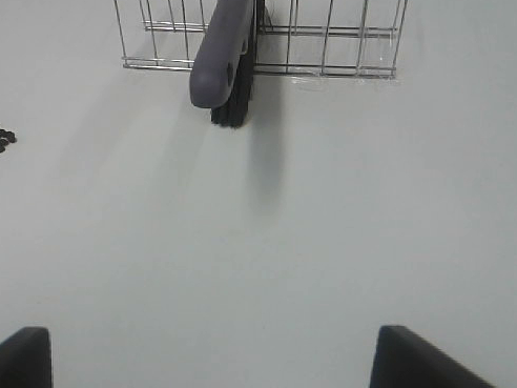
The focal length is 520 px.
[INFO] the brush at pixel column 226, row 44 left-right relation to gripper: right
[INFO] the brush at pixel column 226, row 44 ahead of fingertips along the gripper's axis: 11.3 inches
